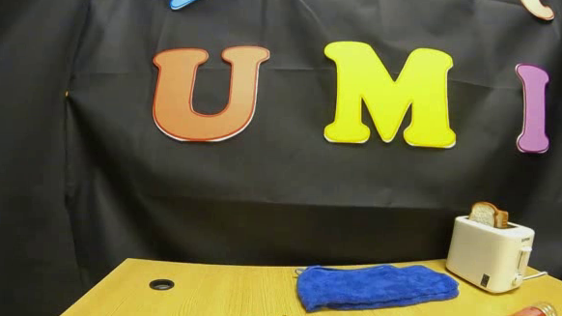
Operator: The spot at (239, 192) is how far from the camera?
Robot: About 68.4 cm.
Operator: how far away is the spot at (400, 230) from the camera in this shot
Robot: About 67.9 cm.
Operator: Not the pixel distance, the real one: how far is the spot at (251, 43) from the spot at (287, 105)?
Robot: About 21.7 cm.
